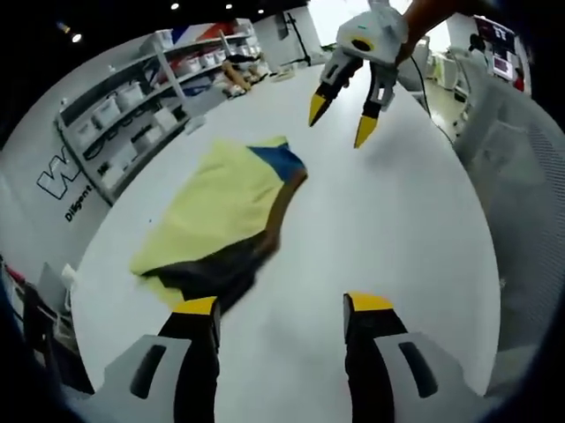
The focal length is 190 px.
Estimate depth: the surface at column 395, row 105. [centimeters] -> ~36.0 centimeters
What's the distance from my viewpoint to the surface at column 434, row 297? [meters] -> ~0.111 meters
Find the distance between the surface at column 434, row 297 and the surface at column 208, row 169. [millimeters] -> ~389 millimeters
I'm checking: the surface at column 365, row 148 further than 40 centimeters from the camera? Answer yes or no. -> no
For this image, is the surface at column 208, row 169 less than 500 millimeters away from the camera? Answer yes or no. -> yes
